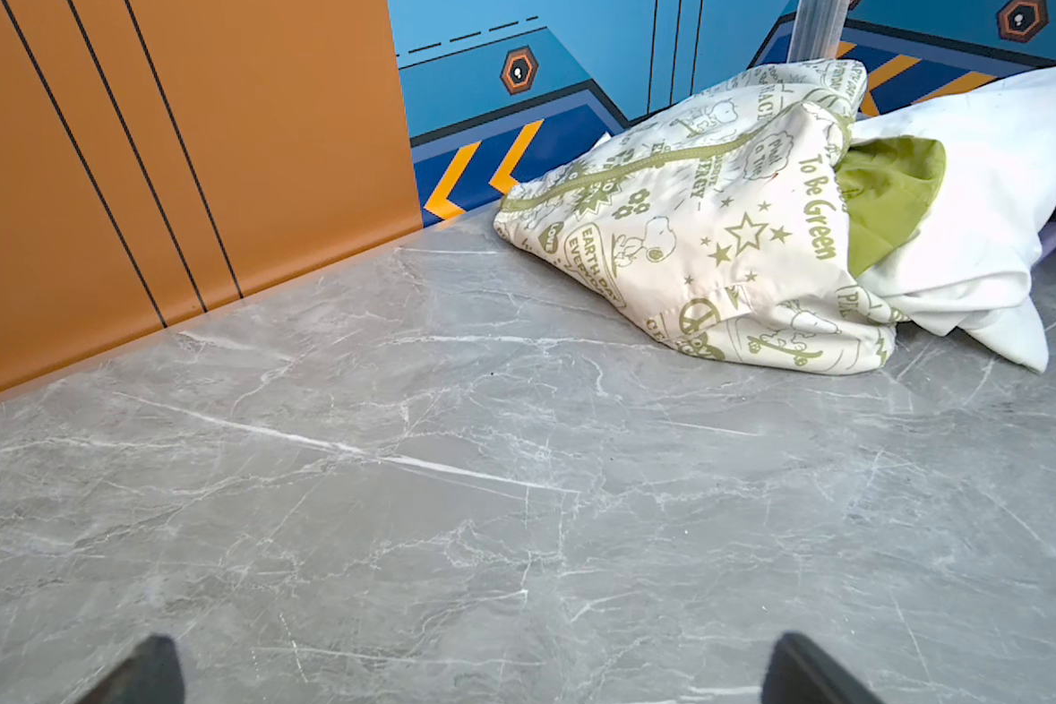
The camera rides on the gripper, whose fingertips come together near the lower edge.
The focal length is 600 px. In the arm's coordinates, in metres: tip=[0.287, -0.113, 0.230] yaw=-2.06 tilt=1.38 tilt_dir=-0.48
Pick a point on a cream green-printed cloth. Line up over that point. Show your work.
Cream green-printed cloth: pixel (699, 221)
Going straight down, the gripper lands: below the image
Gap right in the image: about 0.148 m
Gap up in the image: about 0.334 m
Image right, in the arm's axes = (cos(yaw), sin(yaw)) = (cos(-2.06), sin(-2.06)) = (-0.470, -0.883)
Image up, in the arm's axes = (-sin(yaw), cos(yaw)) = (0.883, -0.470)
Move = gap right * image right + gap up * image up = 0.148 * (-0.470, -0.883) + 0.334 * (0.883, -0.470) = (0.225, -0.288) m
Goal = tip + move = (0.287, -0.113) + (0.225, -0.288) = (0.512, -0.401) m
Distance to move = sqrt(0.225^2 + (-0.288)^2) = 0.365 m
Lined up before the move (within 0.02 m)? 0.365 >= 0.02, so no
